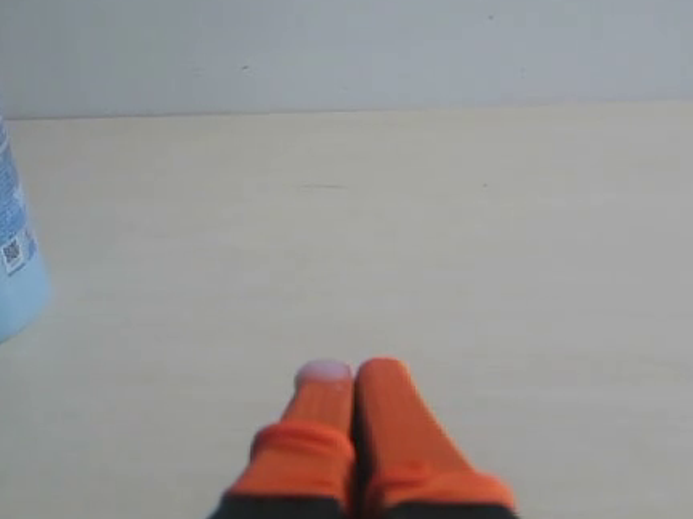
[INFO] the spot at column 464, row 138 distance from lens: 644mm
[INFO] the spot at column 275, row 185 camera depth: 592mm
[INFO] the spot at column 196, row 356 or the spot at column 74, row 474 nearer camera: the spot at column 74, row 474
